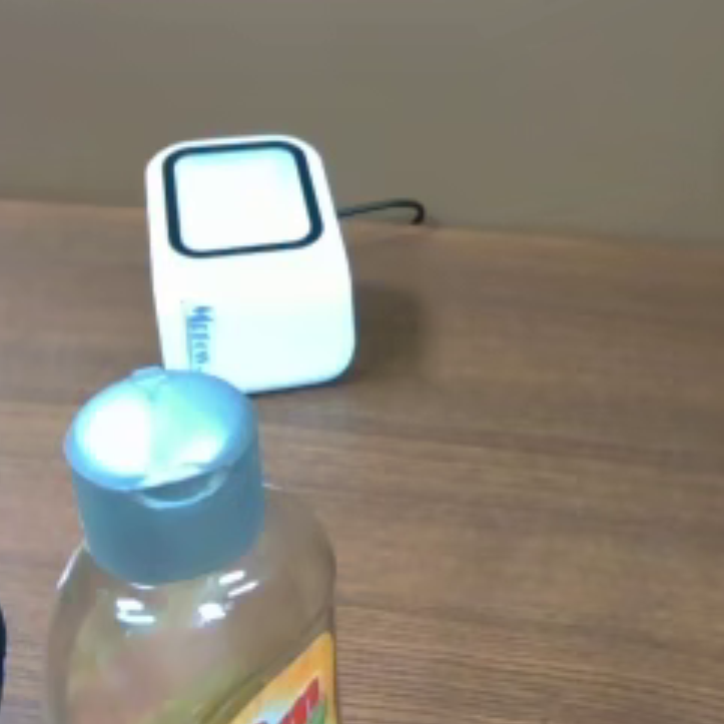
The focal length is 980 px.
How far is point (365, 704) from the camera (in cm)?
30.6
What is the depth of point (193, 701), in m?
0.164
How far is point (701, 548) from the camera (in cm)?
37.1
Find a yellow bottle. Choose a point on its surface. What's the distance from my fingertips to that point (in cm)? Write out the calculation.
Where the fingertips would meet: pixel (468, 635), depth ≈ 9.5 cm
Yellow bottle: pixel (190, 644), depth ≈ 16.3 cm
Ahead = object depth − fingertip depth = 16.3 − 9.5 = 6.8 cm
Right of the fingertips ≈ -4.7 cm
Down from the fingertips ≈ 2.7 cm
Straight-line distance = √(ahead² + right² + down²) = √(6.8² + (-4.7)² + 2.7²) = 8.7 cm
